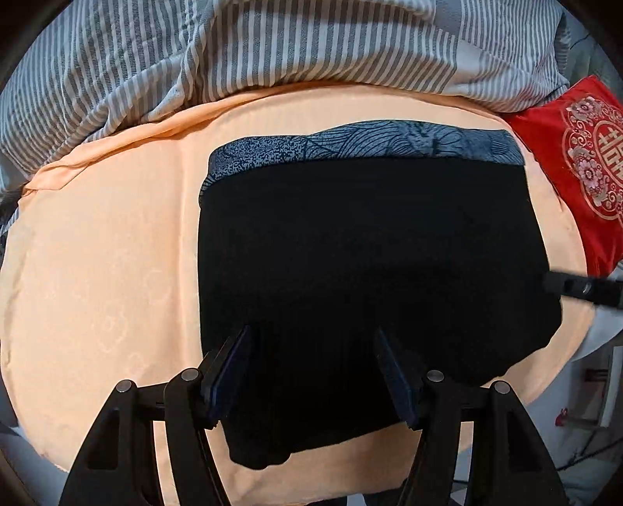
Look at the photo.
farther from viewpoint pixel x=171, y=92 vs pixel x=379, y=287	pixel x=171, y=92
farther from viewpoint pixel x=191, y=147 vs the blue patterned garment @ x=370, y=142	pixel x=191, y=147
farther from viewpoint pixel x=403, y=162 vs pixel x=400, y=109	pixel x=400, y=109
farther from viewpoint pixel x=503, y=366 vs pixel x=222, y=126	pixel x=222, y=126
